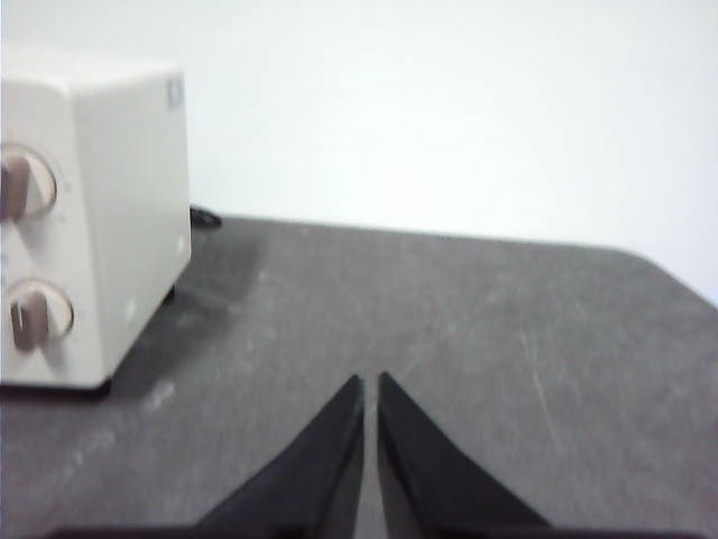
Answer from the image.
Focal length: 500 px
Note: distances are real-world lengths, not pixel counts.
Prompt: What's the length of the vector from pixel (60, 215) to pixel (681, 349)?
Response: 0.541m

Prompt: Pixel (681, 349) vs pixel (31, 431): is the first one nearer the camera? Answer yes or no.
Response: no

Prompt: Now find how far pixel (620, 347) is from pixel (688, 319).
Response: 0.142m

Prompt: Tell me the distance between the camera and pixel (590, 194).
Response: 0.737m

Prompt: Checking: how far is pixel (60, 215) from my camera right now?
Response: 0.268m

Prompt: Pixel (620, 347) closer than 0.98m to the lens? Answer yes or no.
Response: yes

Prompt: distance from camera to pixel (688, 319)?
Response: 0.575m

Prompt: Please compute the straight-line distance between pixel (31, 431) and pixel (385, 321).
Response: 0.287m

